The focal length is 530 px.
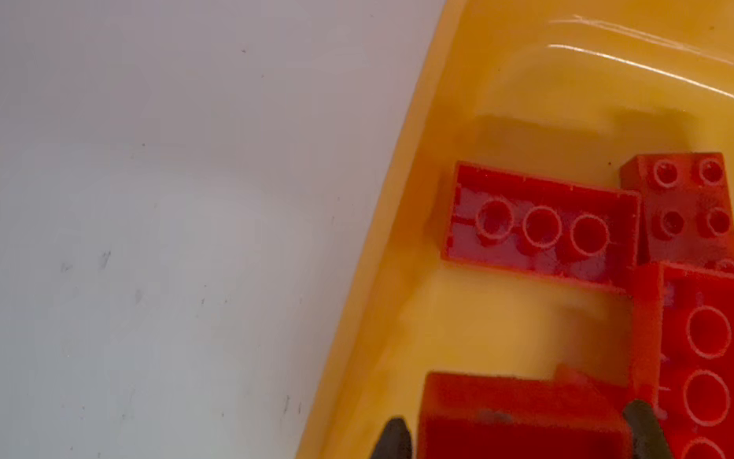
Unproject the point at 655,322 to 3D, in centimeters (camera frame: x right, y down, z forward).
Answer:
(8.3, 2.5, 14.4)

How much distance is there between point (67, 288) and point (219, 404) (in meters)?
0.068

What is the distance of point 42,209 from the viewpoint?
0.728ft

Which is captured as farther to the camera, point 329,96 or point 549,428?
point 329,96

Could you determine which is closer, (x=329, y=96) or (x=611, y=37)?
(x=611, y=37)

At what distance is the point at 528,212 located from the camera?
0.169 m

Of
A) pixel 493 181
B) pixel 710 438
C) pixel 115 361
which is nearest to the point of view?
pixel 710 438

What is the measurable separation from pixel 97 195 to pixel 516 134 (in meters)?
0.158

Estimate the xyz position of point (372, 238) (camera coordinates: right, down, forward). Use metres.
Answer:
(0.003, 0.001, 0.135)

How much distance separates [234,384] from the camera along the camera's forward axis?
203 millimetres

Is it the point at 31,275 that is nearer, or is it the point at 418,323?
the point at 418,323

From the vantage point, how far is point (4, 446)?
21.3 cm

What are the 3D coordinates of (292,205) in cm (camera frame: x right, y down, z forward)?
(-2.6, -1.0, 20.8)

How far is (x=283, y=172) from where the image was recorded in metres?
0.210

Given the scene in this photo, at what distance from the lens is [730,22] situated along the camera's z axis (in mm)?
154

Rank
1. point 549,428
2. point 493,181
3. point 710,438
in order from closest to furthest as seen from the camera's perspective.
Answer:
point 549,428, point 710,438, point 493,181

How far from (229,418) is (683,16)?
204 millimetres

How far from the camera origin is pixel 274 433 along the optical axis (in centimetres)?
19.9

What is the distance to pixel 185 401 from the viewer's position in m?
0.205

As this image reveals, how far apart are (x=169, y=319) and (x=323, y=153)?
7.6 centimetres

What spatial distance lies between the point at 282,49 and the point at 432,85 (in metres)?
0.099

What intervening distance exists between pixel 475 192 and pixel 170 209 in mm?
115

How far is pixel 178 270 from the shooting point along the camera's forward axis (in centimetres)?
21.1
